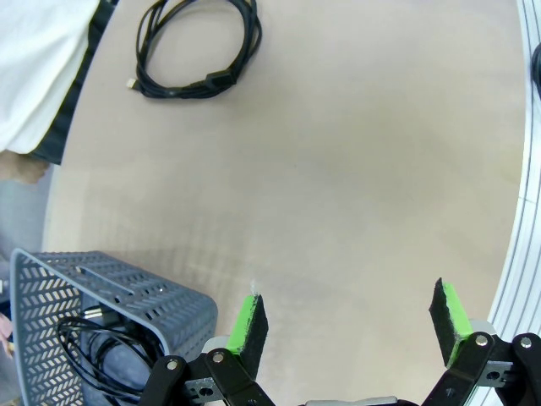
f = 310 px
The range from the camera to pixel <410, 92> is 29.2 centimeters.
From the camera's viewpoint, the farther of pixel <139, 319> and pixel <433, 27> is pixel <433, 27>.
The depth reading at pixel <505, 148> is 26.8 centimeters.
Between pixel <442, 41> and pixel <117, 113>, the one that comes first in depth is pixel <442, 41>.
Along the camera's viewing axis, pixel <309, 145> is 31.3 centimeters out.
